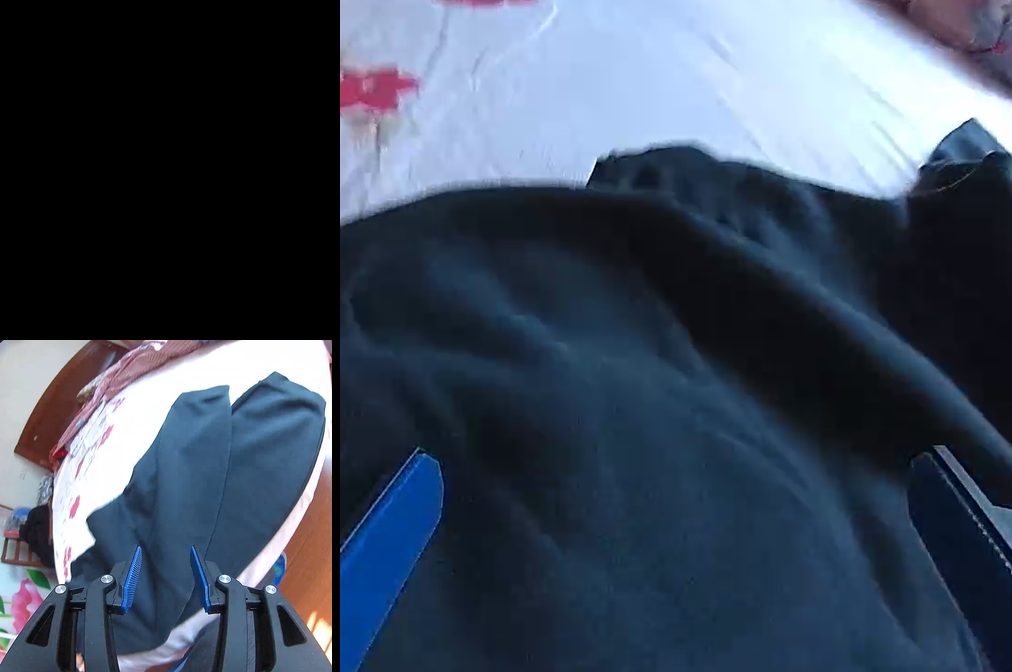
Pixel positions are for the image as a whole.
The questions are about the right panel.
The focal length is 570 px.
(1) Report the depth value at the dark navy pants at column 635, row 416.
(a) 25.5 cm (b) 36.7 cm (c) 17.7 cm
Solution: c
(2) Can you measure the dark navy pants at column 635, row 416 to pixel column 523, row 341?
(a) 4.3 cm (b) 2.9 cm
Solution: a
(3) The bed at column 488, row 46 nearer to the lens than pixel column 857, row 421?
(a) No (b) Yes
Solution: a
